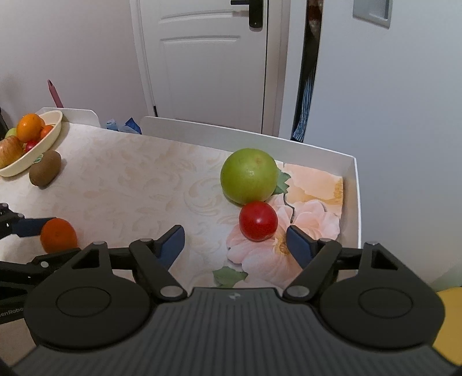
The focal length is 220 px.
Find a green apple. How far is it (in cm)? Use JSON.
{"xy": [249, 174], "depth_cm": 18.0}
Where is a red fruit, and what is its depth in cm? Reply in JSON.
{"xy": [257, 217], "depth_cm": 16.8}
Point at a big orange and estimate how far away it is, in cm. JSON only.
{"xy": [58, 235], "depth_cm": 14.2}
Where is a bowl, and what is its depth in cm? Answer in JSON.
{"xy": [53, 118], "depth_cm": 33.8}
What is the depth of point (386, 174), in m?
0.273
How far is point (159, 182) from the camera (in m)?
0.229
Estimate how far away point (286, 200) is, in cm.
20.8
